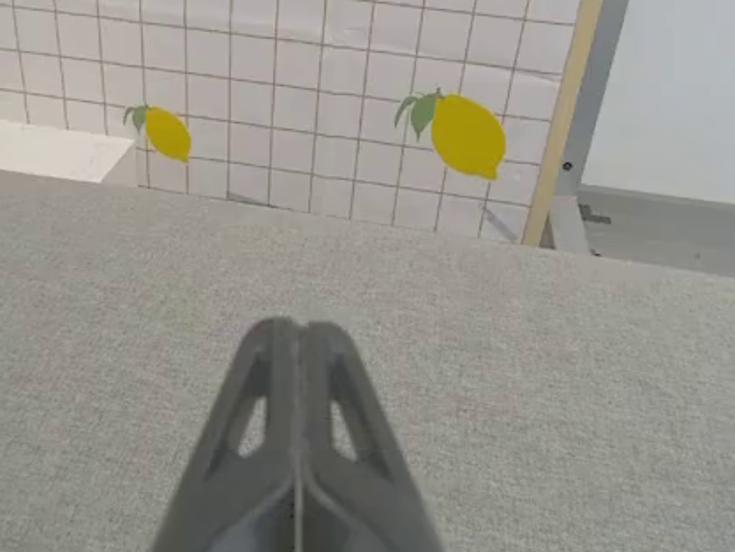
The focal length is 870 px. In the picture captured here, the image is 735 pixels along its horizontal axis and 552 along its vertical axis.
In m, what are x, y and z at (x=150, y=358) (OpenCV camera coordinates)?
(-0.082, 0.031, 0.316)

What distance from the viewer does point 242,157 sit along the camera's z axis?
0.877 meters

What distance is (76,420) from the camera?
0.937ft

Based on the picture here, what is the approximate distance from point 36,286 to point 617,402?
235 millimetres

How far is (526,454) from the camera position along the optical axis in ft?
1.029

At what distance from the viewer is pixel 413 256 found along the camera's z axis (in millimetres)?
407

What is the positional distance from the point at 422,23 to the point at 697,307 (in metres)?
0.456

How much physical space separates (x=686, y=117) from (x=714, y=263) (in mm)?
165

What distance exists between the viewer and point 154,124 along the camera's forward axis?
0.870 m

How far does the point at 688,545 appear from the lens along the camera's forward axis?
0.953 feet

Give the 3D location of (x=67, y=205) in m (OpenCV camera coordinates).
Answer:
(-0.145, -0.034, 0.401)

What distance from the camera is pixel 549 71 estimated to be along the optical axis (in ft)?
2.593

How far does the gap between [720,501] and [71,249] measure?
10.66 inches

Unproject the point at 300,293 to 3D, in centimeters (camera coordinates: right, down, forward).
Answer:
(-3.0, 0.8, 36.8)

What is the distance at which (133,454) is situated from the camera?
0.278 meters

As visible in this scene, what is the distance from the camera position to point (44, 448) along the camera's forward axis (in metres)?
0.273
